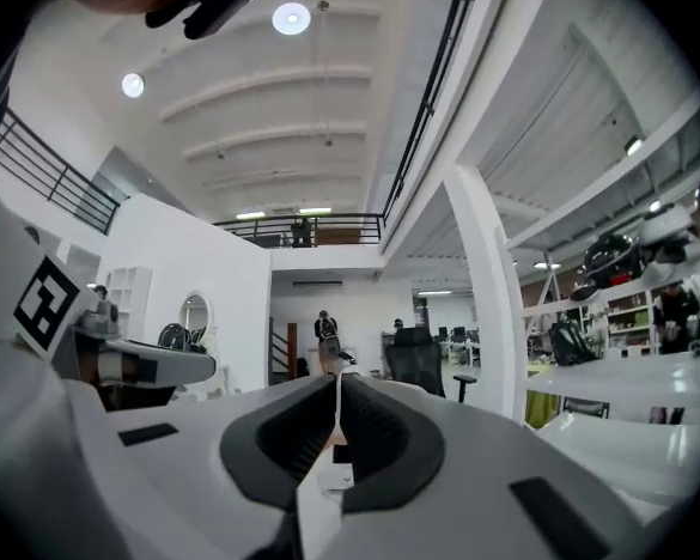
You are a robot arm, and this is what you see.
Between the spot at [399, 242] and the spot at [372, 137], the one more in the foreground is the spot at [399, 242].
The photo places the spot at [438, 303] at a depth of 5.8 meters.
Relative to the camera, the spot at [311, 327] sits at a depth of 4.1 meters.
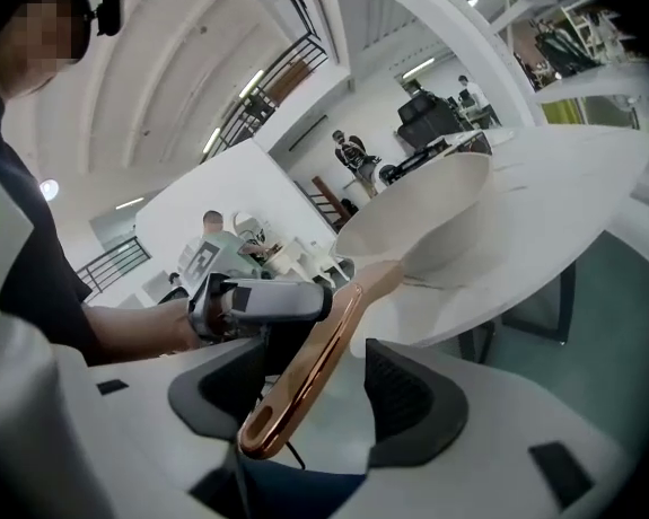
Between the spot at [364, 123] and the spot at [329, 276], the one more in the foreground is the spot at [329, 276].
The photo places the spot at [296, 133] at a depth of 3.1 meters.
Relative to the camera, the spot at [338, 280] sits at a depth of 2.1 meters.
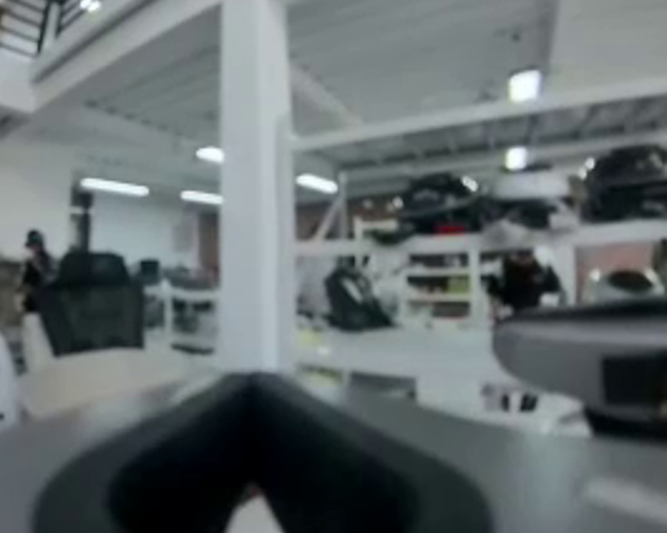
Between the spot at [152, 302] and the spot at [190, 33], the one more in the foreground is the spot at [190, 33].
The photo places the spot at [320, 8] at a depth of 2.0 meters.
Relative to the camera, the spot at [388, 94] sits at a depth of 3.3 meters.
